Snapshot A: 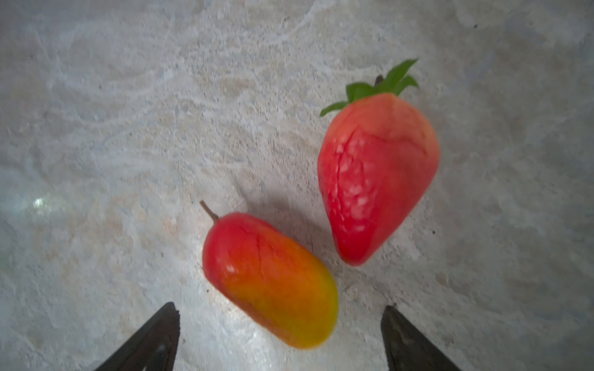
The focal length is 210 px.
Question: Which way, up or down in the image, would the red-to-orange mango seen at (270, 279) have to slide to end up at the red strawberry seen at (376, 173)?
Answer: Up

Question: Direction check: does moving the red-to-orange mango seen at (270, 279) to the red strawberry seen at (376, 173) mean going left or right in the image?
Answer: Right

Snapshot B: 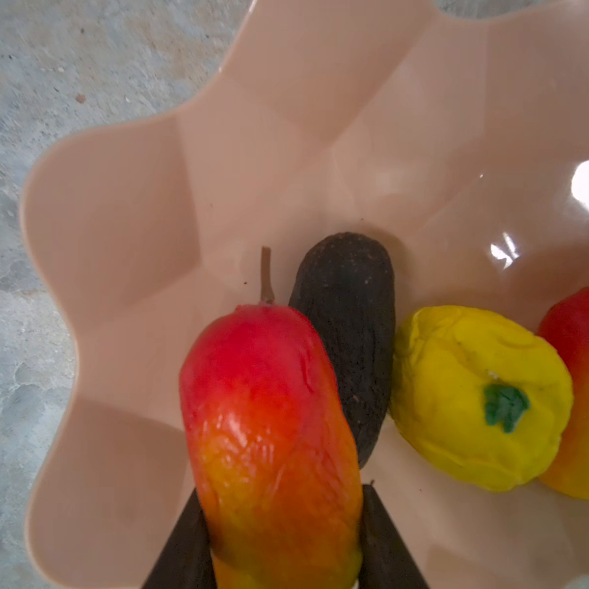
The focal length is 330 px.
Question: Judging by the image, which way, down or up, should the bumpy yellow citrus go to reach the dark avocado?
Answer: Up

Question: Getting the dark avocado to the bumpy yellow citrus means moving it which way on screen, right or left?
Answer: Right

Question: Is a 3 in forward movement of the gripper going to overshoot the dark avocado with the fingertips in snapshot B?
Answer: Yep

